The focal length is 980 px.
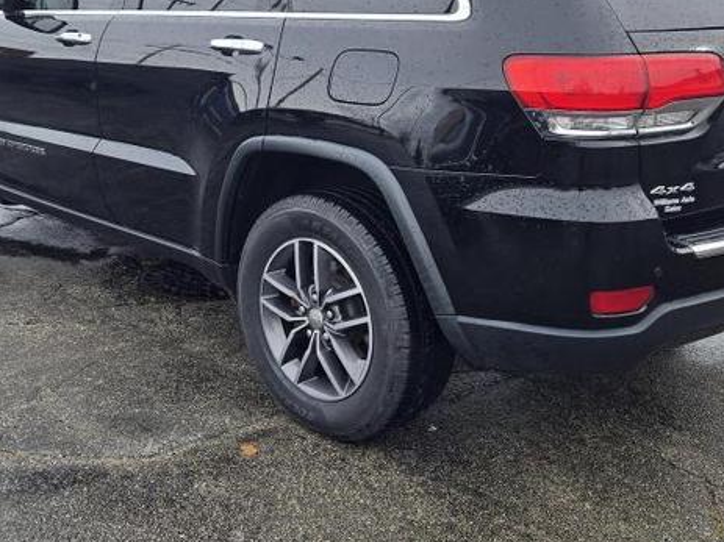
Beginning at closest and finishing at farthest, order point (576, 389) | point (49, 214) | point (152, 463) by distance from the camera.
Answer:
point (152, 463)
point (576, 389)
point (49, 214)

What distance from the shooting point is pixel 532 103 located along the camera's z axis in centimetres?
249

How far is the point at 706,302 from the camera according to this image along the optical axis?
273 centimetres

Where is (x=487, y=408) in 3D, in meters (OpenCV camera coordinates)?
(0.43, 0.47, 3.46)

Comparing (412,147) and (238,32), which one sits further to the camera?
(238,32)

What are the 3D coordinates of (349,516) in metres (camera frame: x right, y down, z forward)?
(-0.04, 0.67, 2.80)

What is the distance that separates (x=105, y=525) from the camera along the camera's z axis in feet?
8.83

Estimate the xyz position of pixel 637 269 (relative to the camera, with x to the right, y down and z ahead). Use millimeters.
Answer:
(703, -8, 2551)

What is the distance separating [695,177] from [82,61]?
2.45 metres

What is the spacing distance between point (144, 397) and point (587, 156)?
178 centimetres

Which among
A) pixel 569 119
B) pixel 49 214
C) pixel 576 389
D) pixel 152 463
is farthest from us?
pixel 49 214

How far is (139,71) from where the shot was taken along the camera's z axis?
3.58 m

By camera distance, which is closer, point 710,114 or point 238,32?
point 710,114

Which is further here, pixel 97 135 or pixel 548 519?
pixel 97 135

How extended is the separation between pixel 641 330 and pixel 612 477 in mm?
616

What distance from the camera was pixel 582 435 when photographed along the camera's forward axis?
3.29m

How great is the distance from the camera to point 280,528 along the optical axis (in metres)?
2.72

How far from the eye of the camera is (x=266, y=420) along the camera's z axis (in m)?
3.31

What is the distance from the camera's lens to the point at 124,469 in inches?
117

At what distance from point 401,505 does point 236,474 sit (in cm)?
50

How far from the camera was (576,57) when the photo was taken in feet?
8.08

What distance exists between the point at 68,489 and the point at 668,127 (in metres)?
1.94

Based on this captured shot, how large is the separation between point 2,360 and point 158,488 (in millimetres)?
1150
